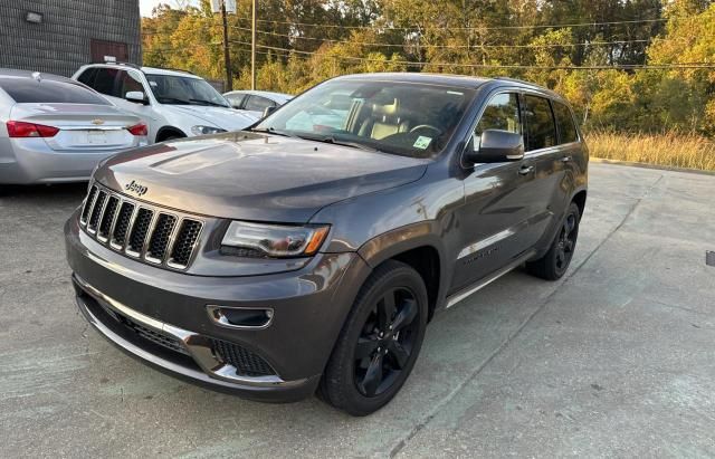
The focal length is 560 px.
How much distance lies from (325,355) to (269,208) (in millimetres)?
692

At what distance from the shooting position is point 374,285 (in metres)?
2.58

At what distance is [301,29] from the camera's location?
56062mm

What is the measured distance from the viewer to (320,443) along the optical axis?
2.61 metres

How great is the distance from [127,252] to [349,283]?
102cm

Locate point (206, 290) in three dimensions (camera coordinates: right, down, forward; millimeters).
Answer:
(-610, 247, 2236)

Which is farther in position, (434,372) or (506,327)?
(506,327)

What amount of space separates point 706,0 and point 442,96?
43916 mm

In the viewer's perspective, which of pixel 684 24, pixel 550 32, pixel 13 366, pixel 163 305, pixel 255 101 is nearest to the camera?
pixel 163 305

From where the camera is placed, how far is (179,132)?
7574 millimetres

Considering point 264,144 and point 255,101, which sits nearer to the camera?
point 264,144

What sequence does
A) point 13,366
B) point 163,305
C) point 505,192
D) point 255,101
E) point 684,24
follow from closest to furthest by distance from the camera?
point 163,305, point 13,366, point 505,192, point 255,101, point 684,24

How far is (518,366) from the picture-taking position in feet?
11.5

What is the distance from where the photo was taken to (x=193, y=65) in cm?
5669

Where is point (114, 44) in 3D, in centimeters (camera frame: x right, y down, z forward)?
(-694, -530, 1586)

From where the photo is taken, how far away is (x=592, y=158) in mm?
17828

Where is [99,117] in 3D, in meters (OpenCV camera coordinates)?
(-2.84, -1.23, 6.13)

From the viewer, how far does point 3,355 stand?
3131 millimetres

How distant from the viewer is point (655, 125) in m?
33.8

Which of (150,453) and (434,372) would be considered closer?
(150,453)

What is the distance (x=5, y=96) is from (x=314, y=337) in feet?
17.1

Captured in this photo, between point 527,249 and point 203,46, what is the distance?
56.3m

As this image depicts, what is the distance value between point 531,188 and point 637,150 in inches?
636
